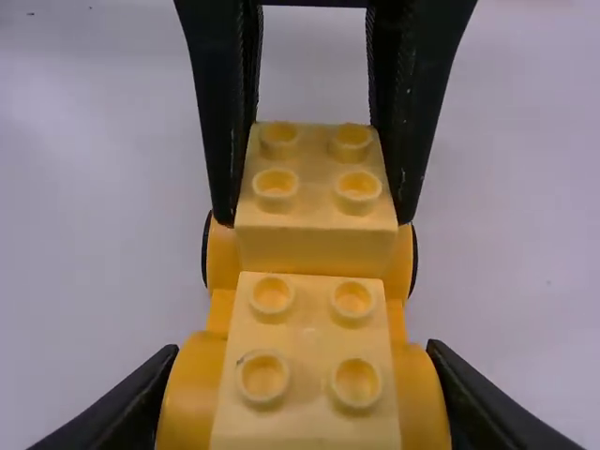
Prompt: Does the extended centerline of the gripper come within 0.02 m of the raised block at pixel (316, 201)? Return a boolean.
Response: False

